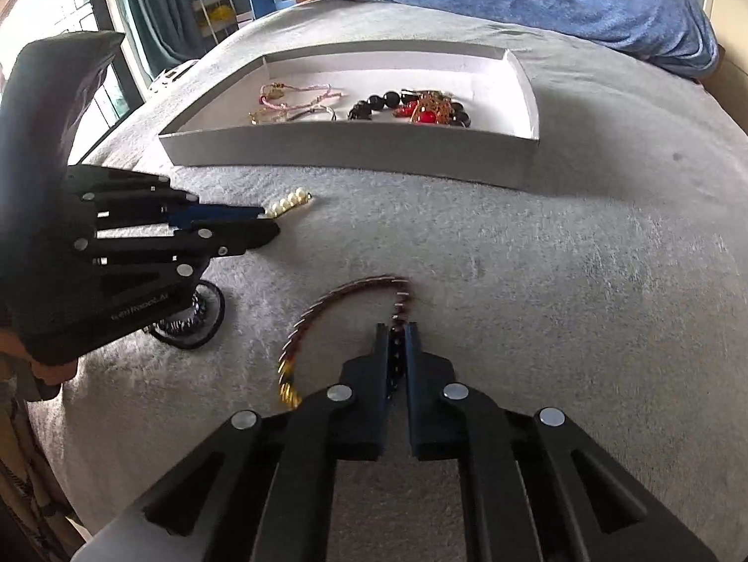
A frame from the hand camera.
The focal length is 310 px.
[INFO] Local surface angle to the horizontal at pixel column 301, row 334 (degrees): 0
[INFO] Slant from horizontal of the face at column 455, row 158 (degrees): 87
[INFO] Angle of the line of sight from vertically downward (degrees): 33
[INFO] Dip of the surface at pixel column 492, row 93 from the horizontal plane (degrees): 3
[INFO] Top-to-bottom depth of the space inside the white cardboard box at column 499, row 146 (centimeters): 3
